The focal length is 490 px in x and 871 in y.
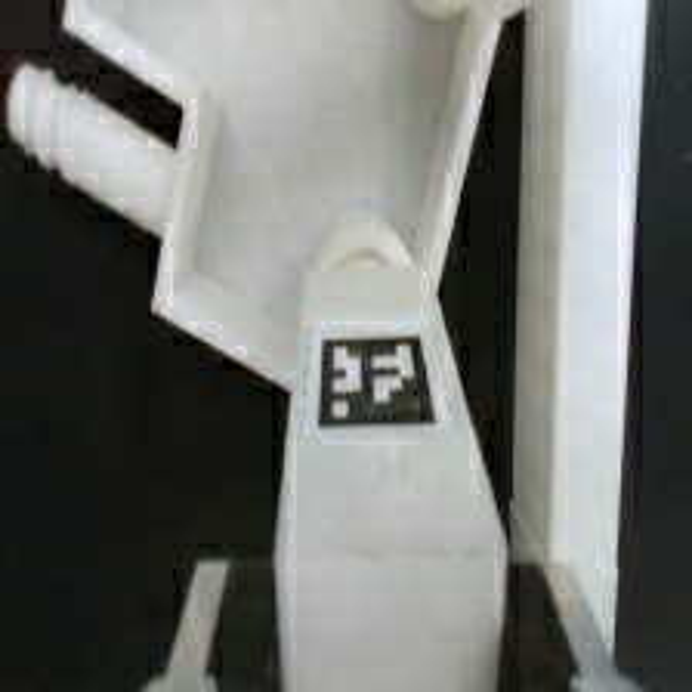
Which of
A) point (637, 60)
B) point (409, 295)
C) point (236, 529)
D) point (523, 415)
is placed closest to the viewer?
point (409, 295)

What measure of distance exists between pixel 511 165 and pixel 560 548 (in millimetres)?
68

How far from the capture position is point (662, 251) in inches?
6.46

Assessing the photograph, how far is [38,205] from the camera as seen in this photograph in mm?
153

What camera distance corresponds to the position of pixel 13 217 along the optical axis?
6.01 inches

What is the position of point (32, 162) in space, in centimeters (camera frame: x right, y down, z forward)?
(-9.8, -3.1, 15.1)

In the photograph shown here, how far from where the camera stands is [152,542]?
0.170 metres

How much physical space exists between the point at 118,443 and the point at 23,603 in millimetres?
49

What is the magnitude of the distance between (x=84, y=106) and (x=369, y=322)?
0.309ft

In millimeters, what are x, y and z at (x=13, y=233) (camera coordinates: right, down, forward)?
(-106, -19, 153)

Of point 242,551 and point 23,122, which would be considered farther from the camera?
point 242,551

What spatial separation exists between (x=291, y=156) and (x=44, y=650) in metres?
0.132

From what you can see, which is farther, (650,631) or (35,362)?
(650,631)

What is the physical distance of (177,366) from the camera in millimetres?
162

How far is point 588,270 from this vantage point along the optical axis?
0.132 metres

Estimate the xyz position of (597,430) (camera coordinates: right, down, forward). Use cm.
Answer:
(6.9, 1.4, 13.7)

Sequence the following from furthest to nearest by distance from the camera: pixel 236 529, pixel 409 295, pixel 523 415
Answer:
1. pixel 236 529
2. pixel 523 415
3. pixel 409 295

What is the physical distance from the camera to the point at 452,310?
16.3 centimetres

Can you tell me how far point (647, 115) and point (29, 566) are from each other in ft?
0.733

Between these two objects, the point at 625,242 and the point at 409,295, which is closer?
the point at 409,295

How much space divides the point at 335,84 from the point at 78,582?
130 mm

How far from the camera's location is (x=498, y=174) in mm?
158

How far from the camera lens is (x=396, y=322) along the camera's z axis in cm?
9.2
